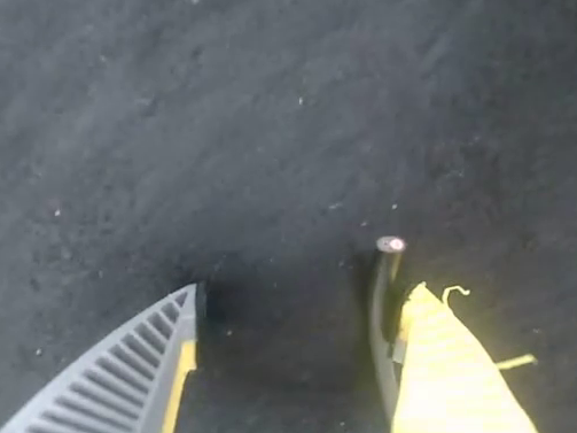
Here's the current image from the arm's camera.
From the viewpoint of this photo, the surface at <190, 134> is 10 centimeters away.
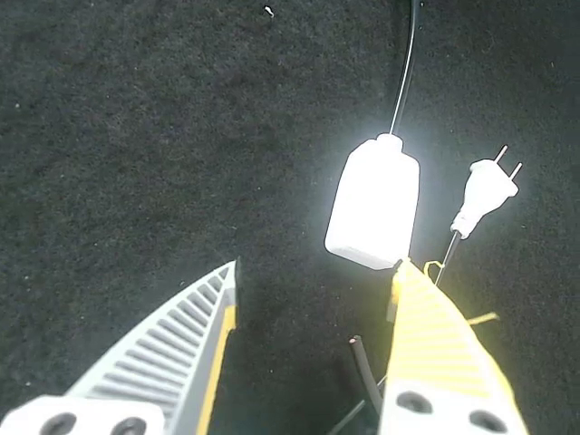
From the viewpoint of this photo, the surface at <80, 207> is 15 centimeters away.
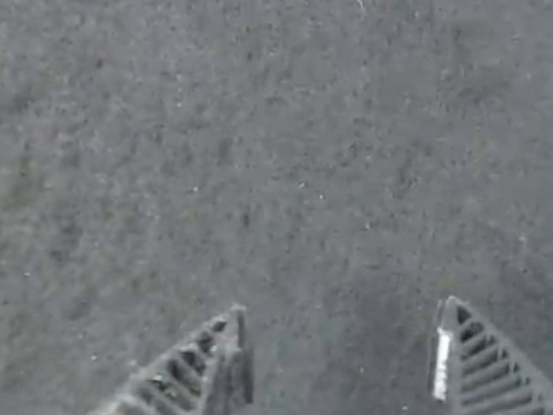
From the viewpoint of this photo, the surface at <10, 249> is 17 centimeters away.
